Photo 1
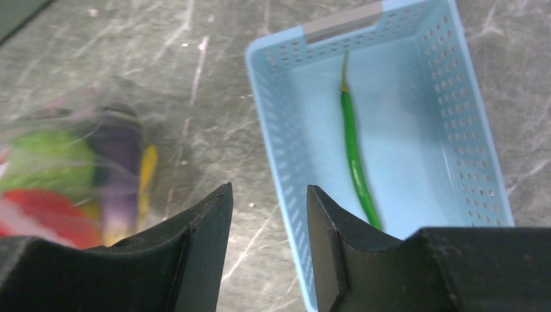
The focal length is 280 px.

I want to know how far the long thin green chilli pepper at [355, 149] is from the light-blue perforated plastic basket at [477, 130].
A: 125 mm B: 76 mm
A
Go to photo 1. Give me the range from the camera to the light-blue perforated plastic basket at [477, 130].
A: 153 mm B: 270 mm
B
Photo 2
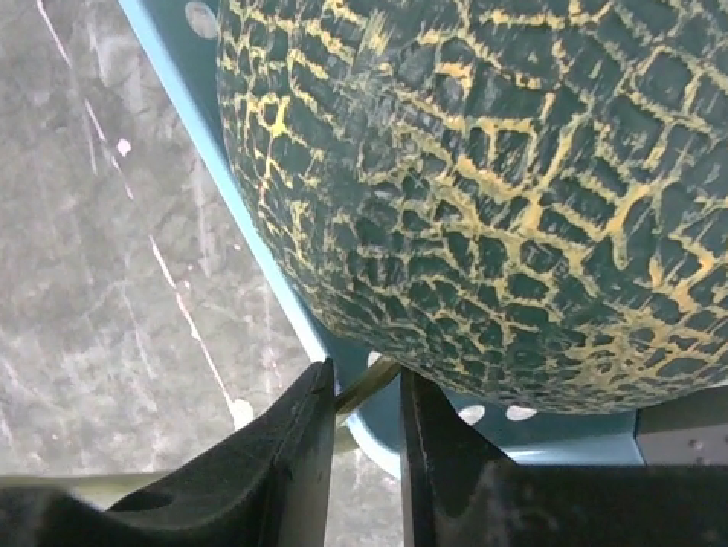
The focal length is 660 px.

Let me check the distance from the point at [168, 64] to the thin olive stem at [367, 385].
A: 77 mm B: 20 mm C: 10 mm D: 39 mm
A
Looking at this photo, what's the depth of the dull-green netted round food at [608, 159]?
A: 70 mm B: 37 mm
A
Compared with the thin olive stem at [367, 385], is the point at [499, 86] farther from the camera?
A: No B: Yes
A
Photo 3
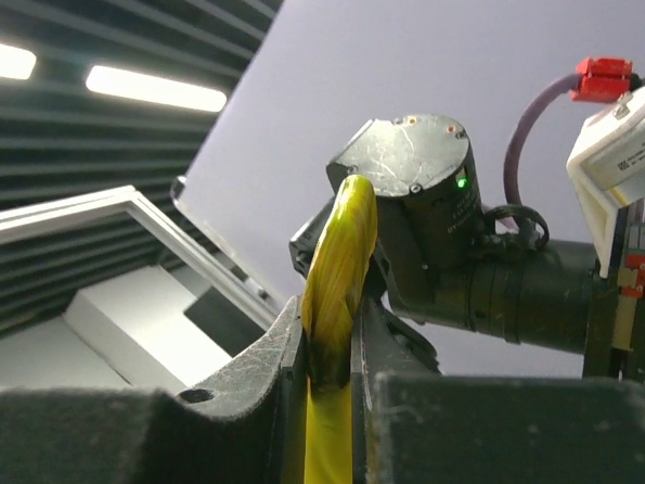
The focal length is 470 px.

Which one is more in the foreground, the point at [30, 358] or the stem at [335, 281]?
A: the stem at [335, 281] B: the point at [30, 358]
A
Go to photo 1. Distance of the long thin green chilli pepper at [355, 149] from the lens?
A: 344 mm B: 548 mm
A
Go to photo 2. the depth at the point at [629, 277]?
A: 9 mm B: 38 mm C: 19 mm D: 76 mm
D
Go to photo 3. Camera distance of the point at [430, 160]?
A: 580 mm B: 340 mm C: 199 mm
C
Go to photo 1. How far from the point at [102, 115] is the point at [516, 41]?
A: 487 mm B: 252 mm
A
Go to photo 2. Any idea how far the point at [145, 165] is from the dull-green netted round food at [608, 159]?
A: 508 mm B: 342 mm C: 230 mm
C
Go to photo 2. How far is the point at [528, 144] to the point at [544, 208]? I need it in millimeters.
8 mm
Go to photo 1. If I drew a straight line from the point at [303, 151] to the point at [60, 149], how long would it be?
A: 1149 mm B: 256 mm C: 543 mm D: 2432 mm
B
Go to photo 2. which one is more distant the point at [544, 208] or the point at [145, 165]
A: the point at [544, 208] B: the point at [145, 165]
B
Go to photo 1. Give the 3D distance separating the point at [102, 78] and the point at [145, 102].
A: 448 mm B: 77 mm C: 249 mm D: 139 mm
B
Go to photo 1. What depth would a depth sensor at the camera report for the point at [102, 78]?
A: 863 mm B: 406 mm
B
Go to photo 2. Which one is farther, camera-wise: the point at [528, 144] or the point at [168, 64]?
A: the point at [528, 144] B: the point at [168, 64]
B
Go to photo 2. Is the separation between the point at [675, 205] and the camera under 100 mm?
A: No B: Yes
B
